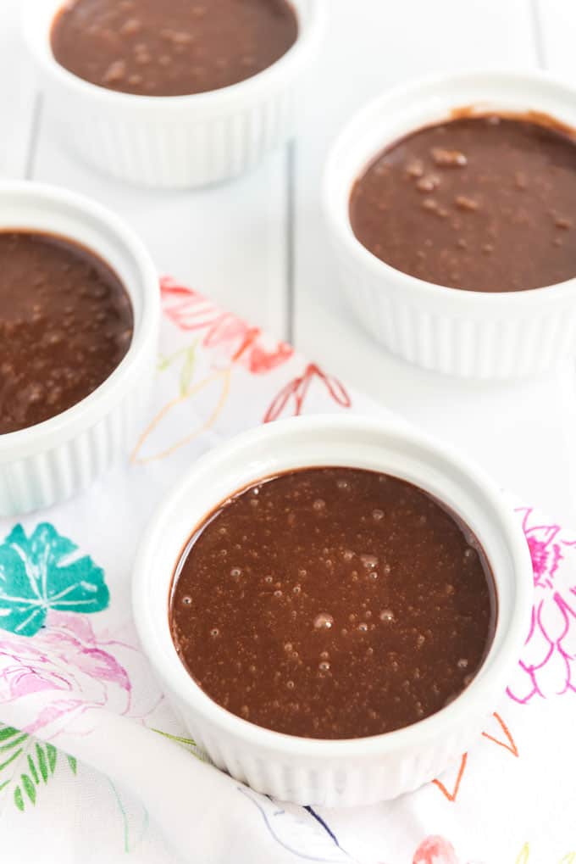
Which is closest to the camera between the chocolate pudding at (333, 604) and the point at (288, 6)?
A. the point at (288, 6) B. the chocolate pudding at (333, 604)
B

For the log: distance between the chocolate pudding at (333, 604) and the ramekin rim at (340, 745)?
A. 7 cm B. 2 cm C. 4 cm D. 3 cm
C

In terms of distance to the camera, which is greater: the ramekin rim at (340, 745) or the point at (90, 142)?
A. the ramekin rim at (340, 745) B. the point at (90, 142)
B

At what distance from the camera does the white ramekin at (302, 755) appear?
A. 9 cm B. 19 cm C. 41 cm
C

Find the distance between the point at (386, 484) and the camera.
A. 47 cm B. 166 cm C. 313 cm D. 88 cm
A

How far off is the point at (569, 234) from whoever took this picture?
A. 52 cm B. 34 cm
A

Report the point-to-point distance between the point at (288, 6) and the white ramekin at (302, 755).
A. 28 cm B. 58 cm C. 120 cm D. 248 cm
A

